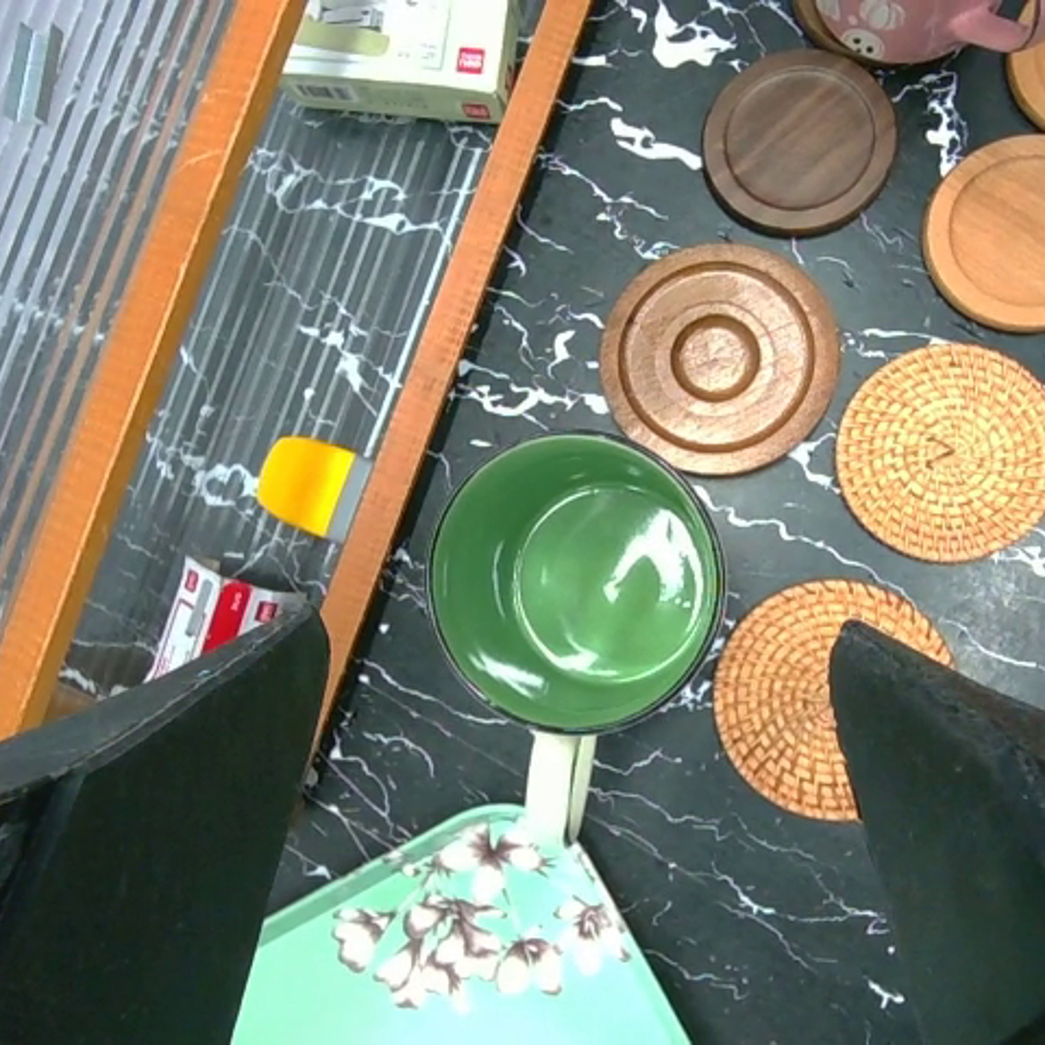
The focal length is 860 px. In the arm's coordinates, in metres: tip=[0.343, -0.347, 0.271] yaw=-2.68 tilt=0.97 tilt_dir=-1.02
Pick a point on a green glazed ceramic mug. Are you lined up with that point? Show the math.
Green glazed ceramic mug: at (578, 567)
Where the gripper would land if it went straight down: (650, 622)
Error right in the image ≈ -0.034 m
Error up in the image ≈ 0.025 m
Image right, in the arm's axes = (cos(yaw), sin(yaw)) = (cos(-2.68), sin(-2.68)) = (-0.895, -0.445)
Image up, in the arm's axes = (-sin(yaw), cos(yaw)) = (0.445, -0.895)
Move = error right × image right + error up × image up = -0.034 × (-0.895, -0.445) + 0.025 × (0.445, -0.895) = (0.042, -0.007) m
Target = tip + move = (0.343, -0.347) + (0.042, -0.007) = (0.385, -0.354) m
Distance to move = √(0.042² + (-0.007)²) = 0.043 m
Lined up (within 0.02 m)? 0.043 ≥ 0.02, so no
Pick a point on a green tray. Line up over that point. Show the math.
Green tray: at (475, 935)
Where the gripper would land if it went straight down: (650, 622)
Error right in the image ≈ -0.083 m
Error up in the image ≈ -0.146 m
Image right, in the arm's axes = (cos(yaw), sin(yaw)) = (cos(-2.68), sin(-2.68)) = (-0.895, -0.445)
Image up, in the arm's axes = (-sin(yaw), cos(yaw)) = (0.445, -0.895)
Move = error right × image right + error up × image up = -0.083 × (-0.895, -0.445) + (-0.146) × (0.445, -0.895) = (0.009, 0.168) m
Target = tip + move = (0.343, -0.347) + (0.009, 0.168) = (0.352, -0.179) m
Distance to move = √(0.009² + 0.168²) = 0.168 m
Lined up to begin with (within 0.02 m)? 0.168 ≥ 0.02, so no
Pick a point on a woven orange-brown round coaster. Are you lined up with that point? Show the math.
Woven orange-brown round coaster: at (954, 440)
Where the gripper would land if it went straight down: (650, 622)
Error right in the image ≈ 0.134 m
Error up in the image ≈ 0.081 m
Image right, in the arm's axes = (cos(yaw), sin(yaw)) = (cos(-2.68), sin(-2.68)) = (-0.895, -0.445)
Image up, in the arm's axes = (-sin(yaw), cos(yaw)) = (0.445, -0.895)
Move = error right × image right + error up × image up = 0.134 × (-0.895, -0.445) + 0.081 × (0.445, -0.895) = (-0.084, -0.132) m
Target = tip + move = (0.343, -0.347) + (-0.084, -0.132) = (0.259, -0.479) m
Distance to move = √((-0.084)² + (-0.132)²) = 0.156 m
Lined up (within 0.02 m)? 0.156 ≥ 0.02, so no
